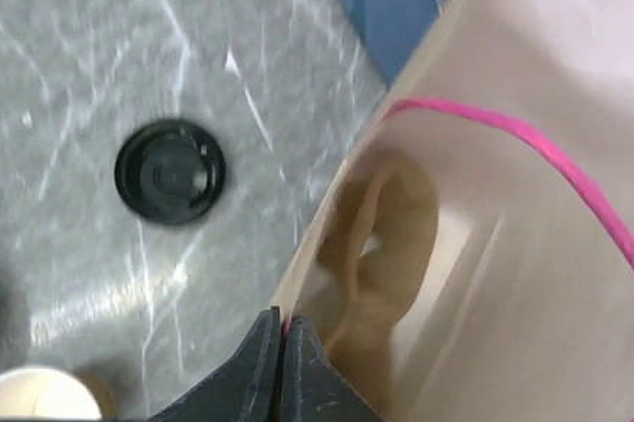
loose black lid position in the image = [172, 171]
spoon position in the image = No spoon visible
